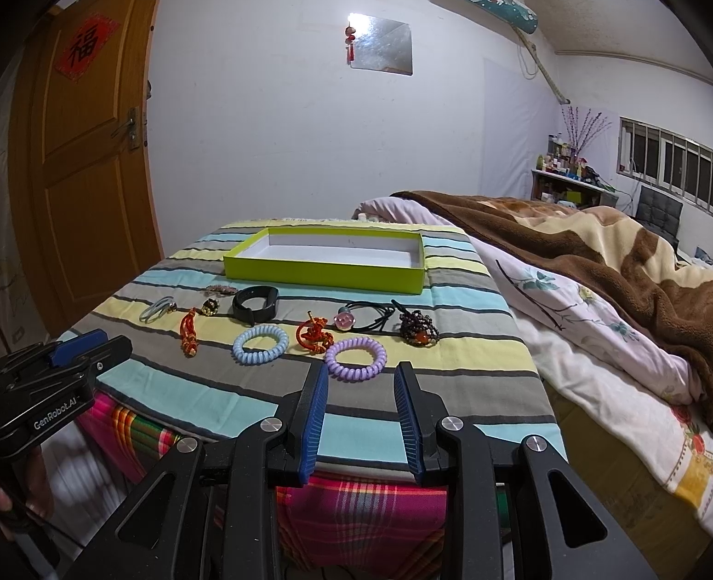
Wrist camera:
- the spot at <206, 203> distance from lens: 127.9 centimetres.
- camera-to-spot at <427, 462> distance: 6.4 centimetres.
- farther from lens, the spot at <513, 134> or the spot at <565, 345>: The spot at <513, 134>.
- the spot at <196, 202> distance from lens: 125.9 centimetres.
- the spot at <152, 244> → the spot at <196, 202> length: 39.6 centimetres.
